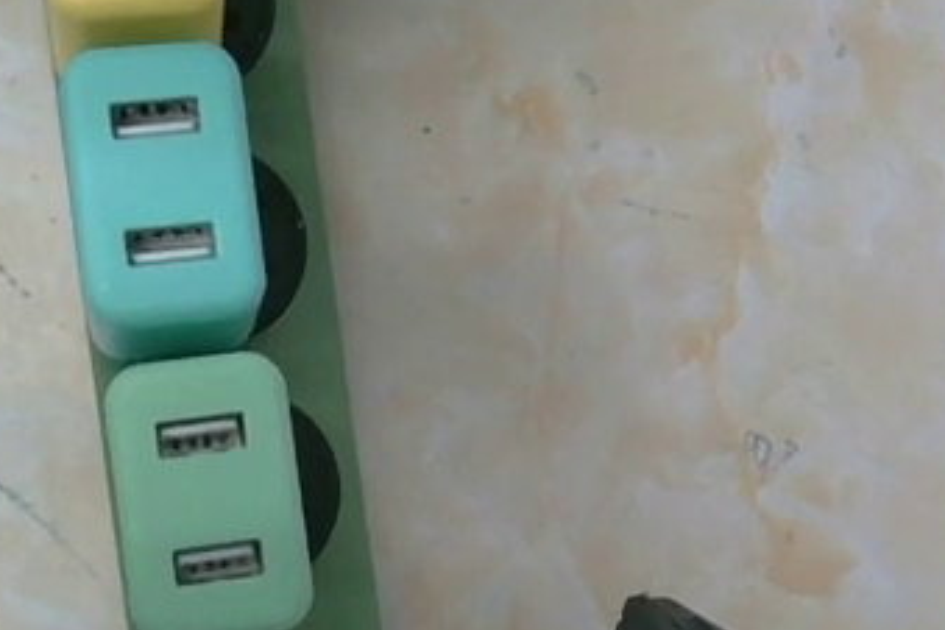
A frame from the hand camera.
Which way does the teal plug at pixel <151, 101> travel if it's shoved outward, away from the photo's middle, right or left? Left
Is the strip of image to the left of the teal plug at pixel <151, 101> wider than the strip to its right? No
